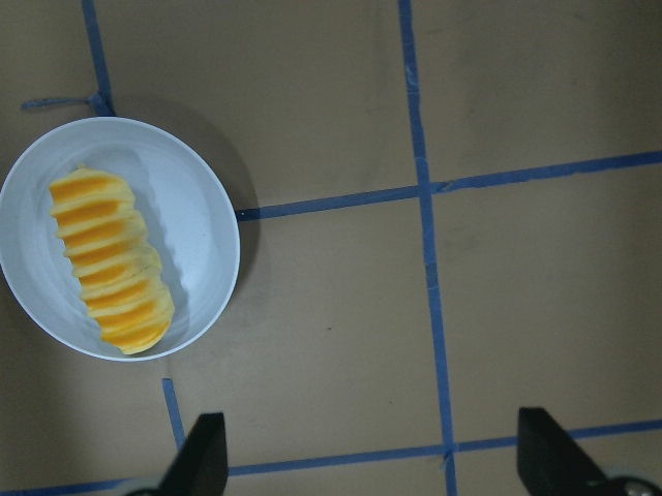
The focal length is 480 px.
Operator: how far left-right is the bread relative to the hand
Robot: Left: 18.9 cm
Operator: How far ahead, along the approach direction, is the bread from the gripper fingers?
Robot: 21.3 cm
